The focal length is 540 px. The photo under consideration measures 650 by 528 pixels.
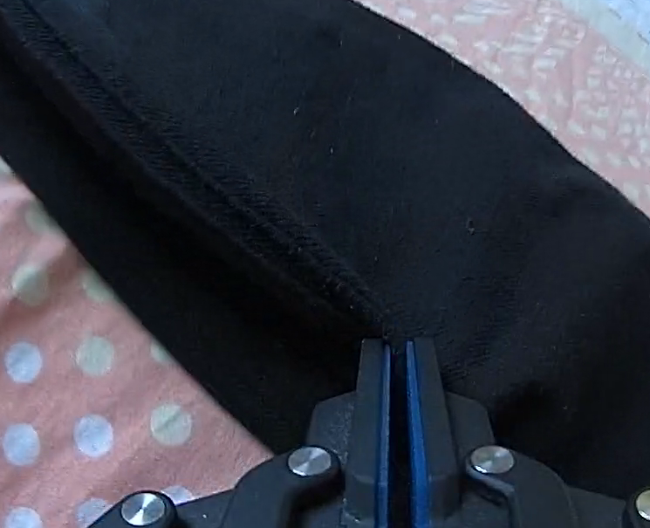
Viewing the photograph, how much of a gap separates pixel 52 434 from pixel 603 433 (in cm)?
15.1

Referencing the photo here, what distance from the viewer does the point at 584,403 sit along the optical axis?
146 mm

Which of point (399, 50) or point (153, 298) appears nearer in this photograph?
point (153, 298)

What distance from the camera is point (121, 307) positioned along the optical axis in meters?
0.130

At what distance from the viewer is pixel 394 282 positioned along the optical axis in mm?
152

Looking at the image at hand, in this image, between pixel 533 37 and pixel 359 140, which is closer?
pixel 359 140

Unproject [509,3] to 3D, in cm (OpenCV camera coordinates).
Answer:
(12.0, -17.2, 31.3)

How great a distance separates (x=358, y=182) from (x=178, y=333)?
7.3 centimetres

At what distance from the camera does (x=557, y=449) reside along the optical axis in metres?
0.142

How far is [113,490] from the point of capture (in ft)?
0.355

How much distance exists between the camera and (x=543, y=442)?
0.468ft

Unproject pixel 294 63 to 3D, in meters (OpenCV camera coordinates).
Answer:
(-0.012, -0.072, 0.185)

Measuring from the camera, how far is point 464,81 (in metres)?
0.206

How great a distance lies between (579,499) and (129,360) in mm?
102

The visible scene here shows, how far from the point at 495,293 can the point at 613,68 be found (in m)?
0.263

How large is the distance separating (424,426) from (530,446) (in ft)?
0.229

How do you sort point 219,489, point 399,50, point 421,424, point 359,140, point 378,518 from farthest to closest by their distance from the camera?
point 399,50 > point 359,140 > point 219,489 > point 421,424 > point 378,518

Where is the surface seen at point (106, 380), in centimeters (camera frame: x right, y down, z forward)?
(-5.3, 2.8, 12.0)

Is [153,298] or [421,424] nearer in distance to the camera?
[421,424]

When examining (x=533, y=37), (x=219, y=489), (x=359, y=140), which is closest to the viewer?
(x=219, y=489)

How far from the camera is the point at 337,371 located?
136 mm

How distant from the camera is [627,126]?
0.268 meters

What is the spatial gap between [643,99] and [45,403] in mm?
372
